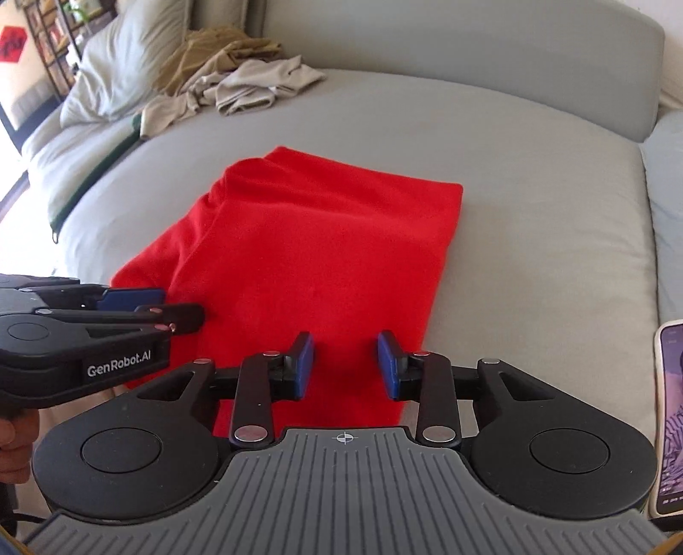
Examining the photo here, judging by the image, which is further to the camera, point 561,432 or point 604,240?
point 604,240

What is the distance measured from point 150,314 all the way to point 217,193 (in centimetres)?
12.4

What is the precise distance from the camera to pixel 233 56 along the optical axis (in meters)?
0.485

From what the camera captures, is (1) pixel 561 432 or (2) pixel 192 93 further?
(2) pixel 192 93

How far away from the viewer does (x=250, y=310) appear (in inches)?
7.24

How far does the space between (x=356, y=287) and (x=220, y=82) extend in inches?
20.37

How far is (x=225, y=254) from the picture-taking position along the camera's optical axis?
0.204 metres

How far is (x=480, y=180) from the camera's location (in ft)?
0.963

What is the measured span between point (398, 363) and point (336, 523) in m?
0.066

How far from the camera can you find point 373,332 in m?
0.167

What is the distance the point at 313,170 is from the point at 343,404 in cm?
21.2

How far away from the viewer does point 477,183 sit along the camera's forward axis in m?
0.291

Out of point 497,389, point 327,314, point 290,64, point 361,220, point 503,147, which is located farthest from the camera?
point 290,64

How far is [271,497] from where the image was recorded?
0.041m

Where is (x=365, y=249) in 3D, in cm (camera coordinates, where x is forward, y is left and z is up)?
(20.1, -1.0, 1.3)

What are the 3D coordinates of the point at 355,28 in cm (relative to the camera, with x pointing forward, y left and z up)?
(51.2, -1.2, 49.2)

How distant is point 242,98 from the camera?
1.525 feet
